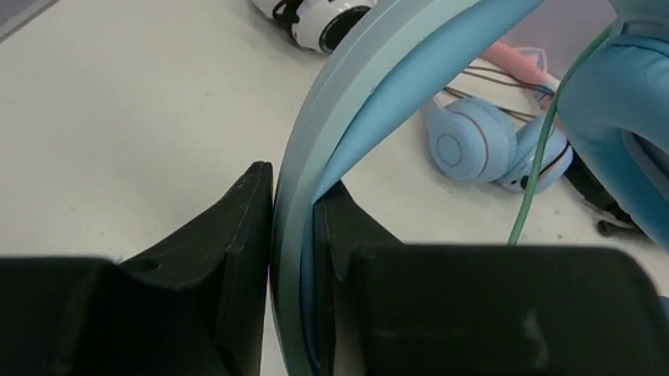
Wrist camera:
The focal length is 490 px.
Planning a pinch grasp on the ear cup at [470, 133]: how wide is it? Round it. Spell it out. Eight centimetres.
